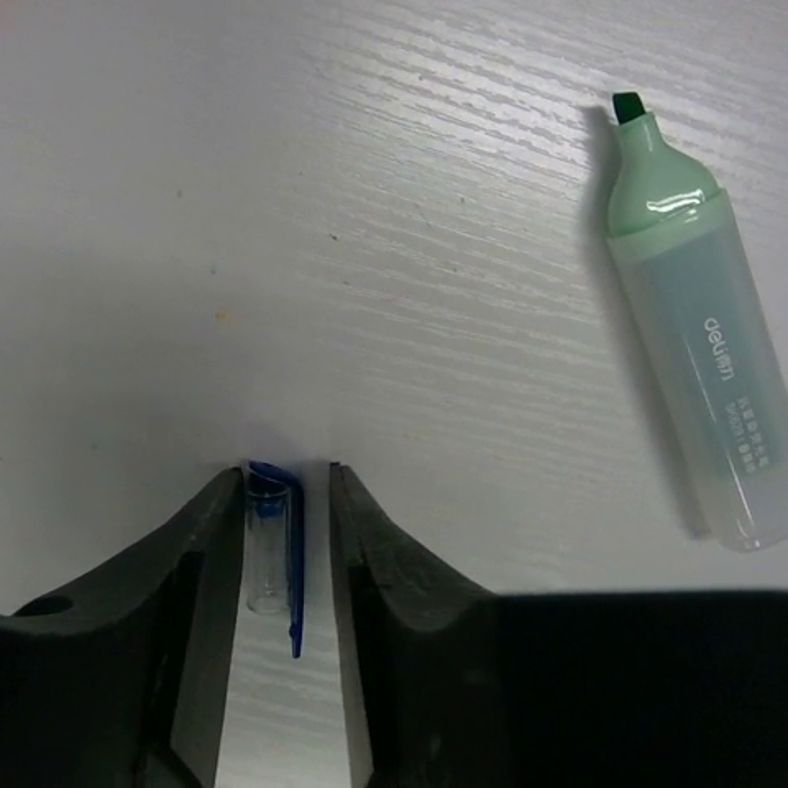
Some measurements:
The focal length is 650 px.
Actual length of the green highlighter at (700, 370), please.
104 millimetres

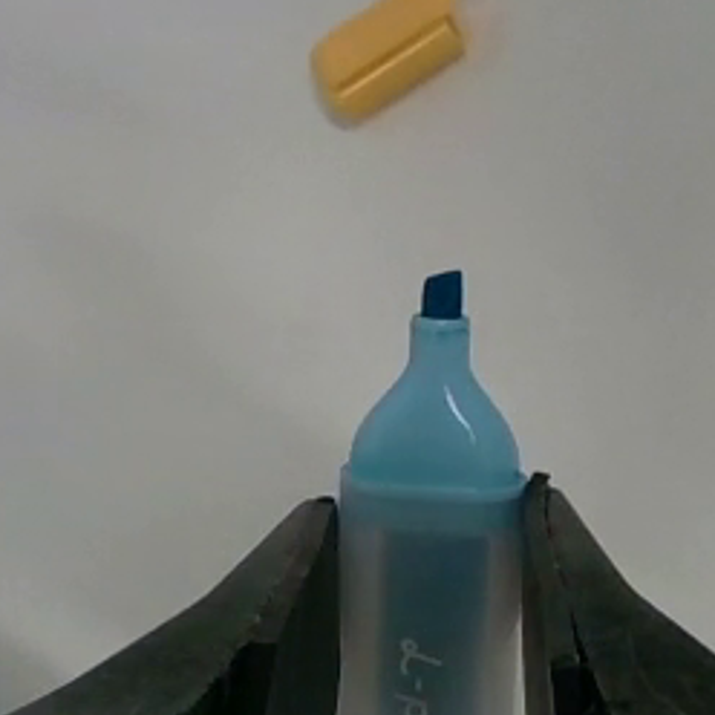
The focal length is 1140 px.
Actual length of the orange cap at (390, 41), please.
43 millimetres

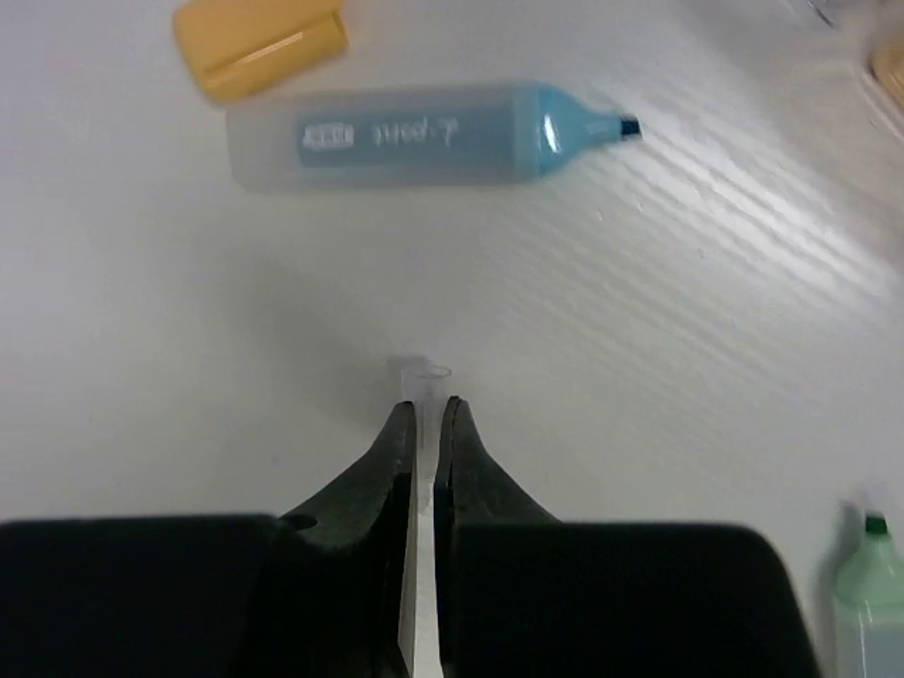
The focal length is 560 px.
Actual length of the light-blue marker at (424, 134), please.
106 millimetres

